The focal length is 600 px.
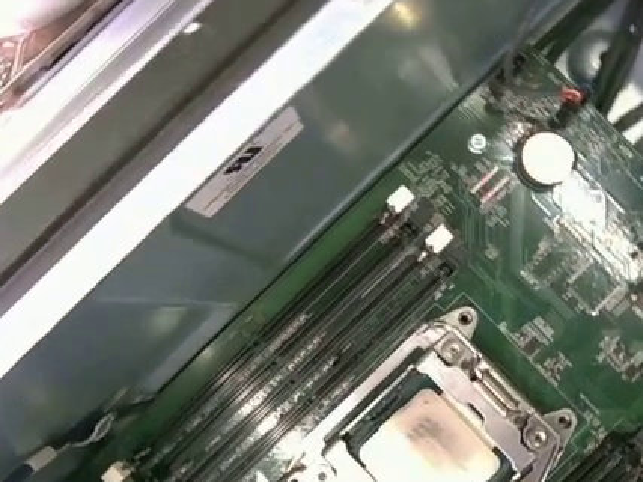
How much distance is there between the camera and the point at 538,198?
9.09 inches

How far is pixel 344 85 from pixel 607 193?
143mm

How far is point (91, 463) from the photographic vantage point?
240mm

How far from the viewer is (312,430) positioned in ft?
0.753

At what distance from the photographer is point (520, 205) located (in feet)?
0.760

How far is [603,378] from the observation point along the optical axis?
0.220 metres

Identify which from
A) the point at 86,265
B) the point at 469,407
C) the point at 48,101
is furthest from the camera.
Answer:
the point at 48,101

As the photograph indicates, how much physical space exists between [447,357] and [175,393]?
0.108 metres

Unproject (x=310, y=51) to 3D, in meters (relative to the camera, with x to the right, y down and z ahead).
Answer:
(-0.001, -0.028, 0.092)

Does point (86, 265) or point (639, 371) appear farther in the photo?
point (639, 371)

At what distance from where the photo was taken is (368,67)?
5.40 inches

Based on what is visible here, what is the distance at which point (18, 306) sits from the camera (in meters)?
0.093

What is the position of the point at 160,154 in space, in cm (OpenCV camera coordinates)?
(-2.4, -1.3, 9.3)

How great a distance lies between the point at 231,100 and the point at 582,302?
18.1cm

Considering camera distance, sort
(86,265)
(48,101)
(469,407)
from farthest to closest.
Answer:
(48,101)
(469,407)
(86,265)

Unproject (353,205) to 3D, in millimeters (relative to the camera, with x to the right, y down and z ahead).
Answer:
(13, -14, 239)

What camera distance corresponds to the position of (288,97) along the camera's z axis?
0.304 ft

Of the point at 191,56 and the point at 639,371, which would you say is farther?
the point at 639,371

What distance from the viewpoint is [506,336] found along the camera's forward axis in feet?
0.742

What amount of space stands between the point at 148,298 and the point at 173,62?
76mm

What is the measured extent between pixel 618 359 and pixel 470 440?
67 mm

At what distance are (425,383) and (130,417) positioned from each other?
116mm

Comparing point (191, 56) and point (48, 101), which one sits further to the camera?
point (48, 101)
